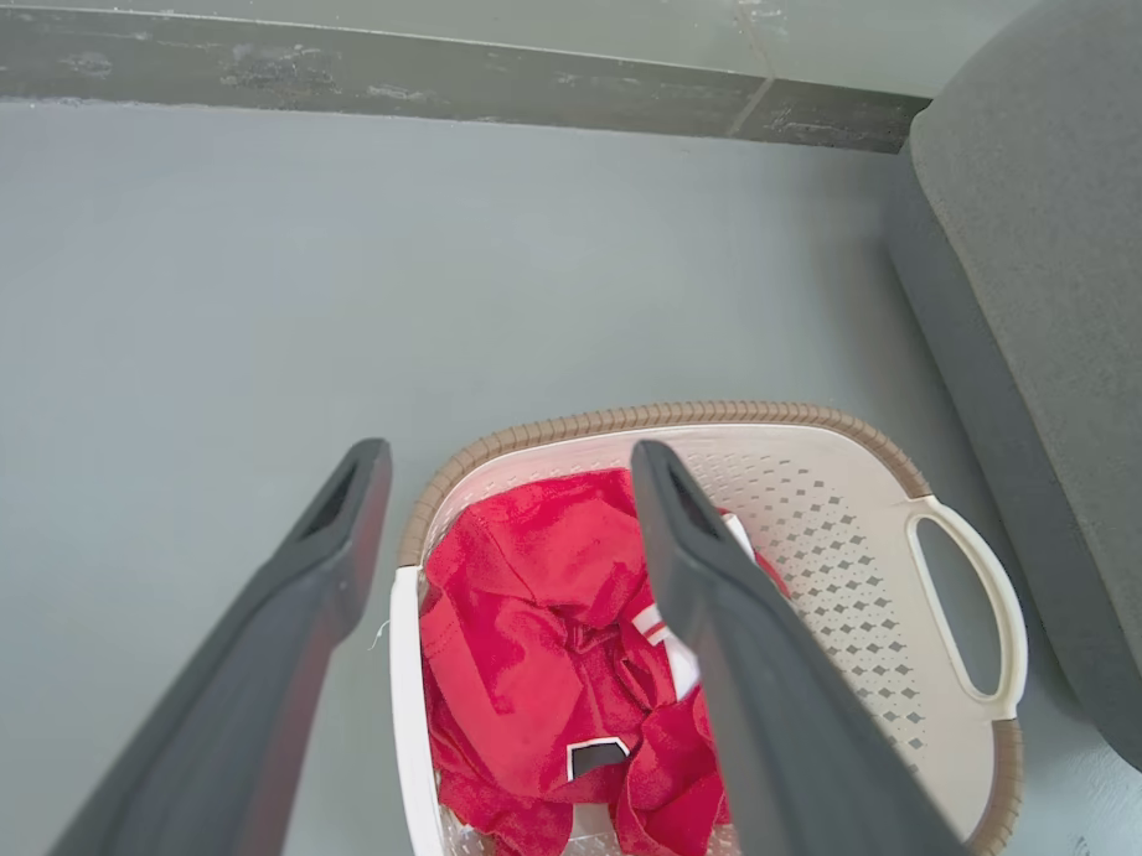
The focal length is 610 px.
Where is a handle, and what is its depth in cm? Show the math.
Location: (967, 537)
Endpoints: (933, 497), (1015, 712)
Size in pixels = sqrt((1015 - 933)**2 + (712 - 497)**2) = 230 px
Real size ~ 10.3 cm
Depth = focal length * real size / size in pixels = 610 * 10.3 / 230 = 27.3 cm
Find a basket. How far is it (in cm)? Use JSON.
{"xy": [823, 491], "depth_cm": 34.0}
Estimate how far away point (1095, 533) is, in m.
0.36
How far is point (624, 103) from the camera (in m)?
0.52
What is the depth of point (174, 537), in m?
0.35
